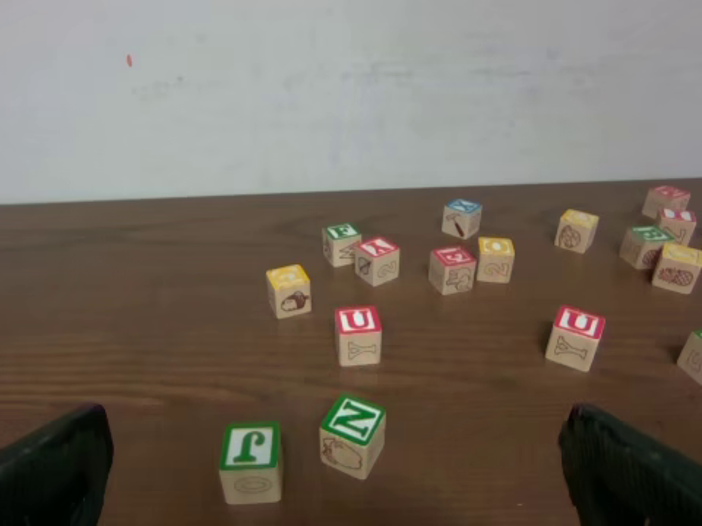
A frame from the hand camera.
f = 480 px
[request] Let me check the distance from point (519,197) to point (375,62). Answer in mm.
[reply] 241 mm
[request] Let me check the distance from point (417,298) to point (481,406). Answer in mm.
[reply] 123 mm
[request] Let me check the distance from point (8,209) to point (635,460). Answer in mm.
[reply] 703 mm
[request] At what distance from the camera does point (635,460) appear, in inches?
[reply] 2.9 in
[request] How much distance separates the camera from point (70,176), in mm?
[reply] 576 mm
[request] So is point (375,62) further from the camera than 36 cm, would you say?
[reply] Yes
